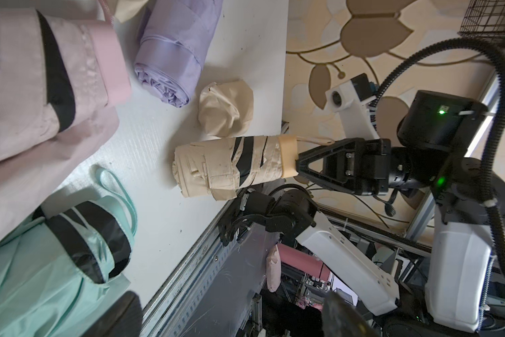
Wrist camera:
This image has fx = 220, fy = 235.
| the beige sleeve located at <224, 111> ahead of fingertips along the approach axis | 23.3 centimetres. |
